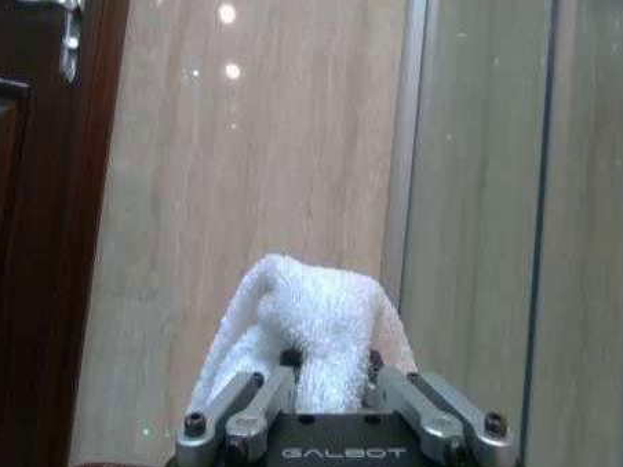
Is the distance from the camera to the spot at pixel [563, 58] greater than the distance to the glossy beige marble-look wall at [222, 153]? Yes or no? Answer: No
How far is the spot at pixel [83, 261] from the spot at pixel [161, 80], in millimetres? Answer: 265
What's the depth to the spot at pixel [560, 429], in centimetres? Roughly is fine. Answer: 42
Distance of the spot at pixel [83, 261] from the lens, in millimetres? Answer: 728
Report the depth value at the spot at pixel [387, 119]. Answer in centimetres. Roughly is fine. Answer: 84
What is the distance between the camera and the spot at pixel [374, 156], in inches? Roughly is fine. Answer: 33
